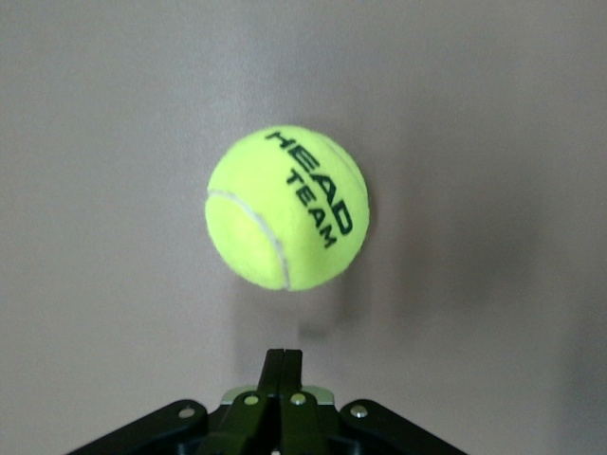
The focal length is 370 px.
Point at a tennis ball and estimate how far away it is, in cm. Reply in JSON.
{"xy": [287, 204], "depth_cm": 11.8}
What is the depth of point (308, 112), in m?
0.161
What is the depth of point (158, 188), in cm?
17.2
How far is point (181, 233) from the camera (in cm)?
17.6
